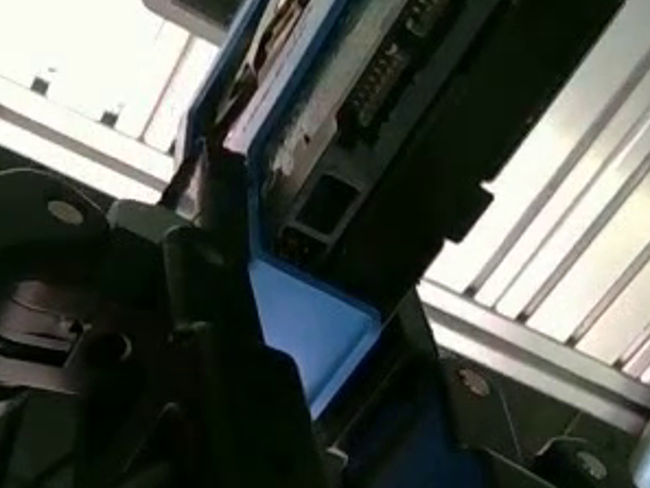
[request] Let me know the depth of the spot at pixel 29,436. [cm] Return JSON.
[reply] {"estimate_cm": 149.3}
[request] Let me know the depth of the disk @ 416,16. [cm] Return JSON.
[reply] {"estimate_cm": 11.2}
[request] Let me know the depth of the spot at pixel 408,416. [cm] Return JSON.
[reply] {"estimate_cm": 12.5}
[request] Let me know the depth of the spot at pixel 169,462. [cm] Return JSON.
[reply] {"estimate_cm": 8.4}
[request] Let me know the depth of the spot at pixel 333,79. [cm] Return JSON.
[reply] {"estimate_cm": 12.8}
